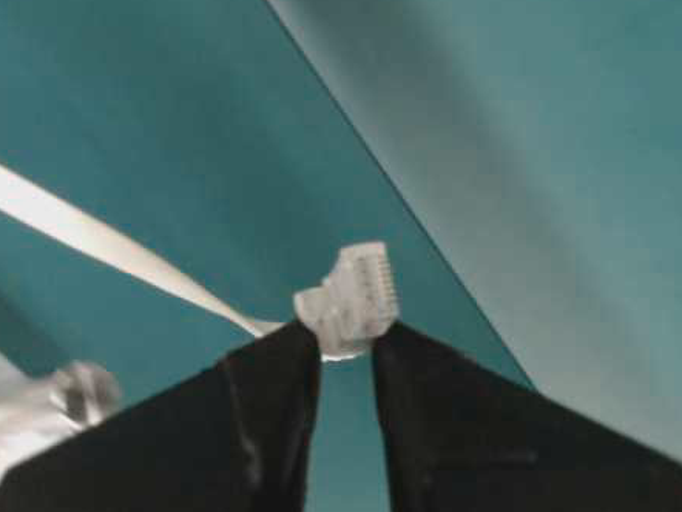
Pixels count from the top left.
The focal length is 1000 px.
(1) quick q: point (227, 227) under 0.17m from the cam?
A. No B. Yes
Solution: A
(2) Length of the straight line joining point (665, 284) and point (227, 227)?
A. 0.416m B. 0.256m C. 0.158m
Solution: C
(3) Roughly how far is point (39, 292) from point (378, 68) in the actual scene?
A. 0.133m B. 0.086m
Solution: A
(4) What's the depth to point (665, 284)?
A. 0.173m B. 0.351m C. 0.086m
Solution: B
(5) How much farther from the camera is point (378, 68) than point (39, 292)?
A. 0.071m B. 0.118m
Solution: A
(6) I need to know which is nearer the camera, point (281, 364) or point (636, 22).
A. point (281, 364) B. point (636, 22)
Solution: A
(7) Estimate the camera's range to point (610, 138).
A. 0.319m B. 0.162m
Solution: A
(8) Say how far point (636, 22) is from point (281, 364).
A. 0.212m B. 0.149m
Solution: A
